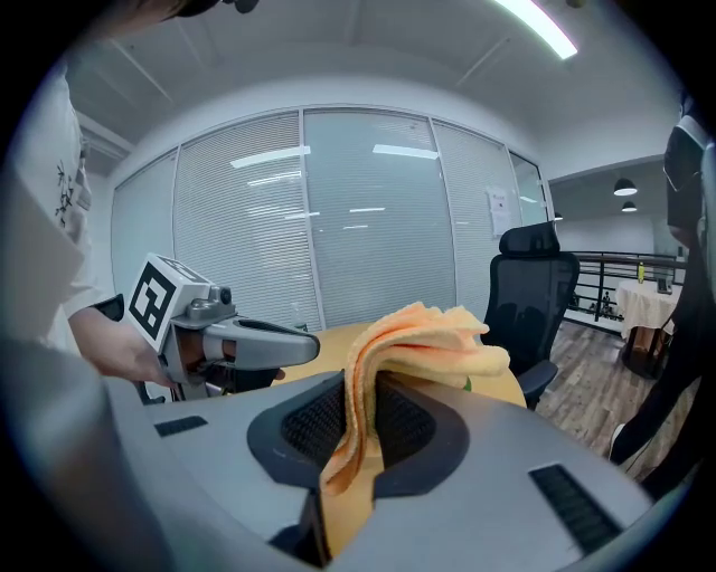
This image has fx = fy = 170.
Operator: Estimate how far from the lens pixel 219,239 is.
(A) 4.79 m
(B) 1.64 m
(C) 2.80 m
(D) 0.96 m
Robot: D
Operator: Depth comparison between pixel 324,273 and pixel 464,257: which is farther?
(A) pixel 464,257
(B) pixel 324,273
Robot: A
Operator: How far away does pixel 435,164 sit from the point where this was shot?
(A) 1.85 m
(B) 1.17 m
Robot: B
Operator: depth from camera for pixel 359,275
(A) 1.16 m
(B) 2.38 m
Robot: A
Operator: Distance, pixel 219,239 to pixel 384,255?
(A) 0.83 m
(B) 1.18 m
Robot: B
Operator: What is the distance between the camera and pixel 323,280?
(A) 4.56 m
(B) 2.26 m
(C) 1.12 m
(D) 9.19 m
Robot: C
